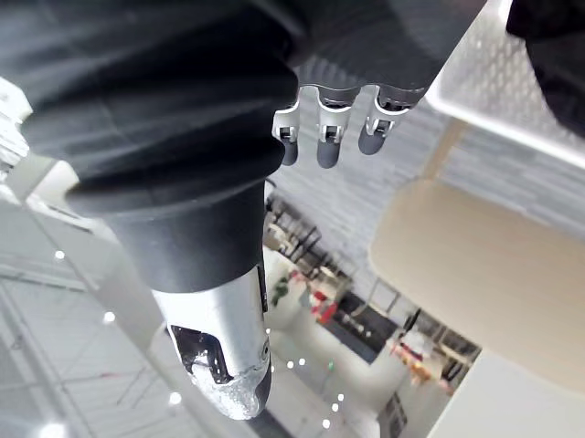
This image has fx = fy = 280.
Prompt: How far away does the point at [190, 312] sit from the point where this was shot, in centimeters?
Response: approx. 6.6 centimeters

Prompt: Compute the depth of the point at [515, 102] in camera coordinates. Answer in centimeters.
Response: approx. 30.6 centimeters

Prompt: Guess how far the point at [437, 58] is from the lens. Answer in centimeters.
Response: approx. 7.5 centimeters

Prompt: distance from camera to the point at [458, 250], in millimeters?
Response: approx. 446 millimeters

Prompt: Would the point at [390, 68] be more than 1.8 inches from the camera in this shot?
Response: yes

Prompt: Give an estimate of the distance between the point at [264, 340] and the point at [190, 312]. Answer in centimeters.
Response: approx. 2.6 centimeters

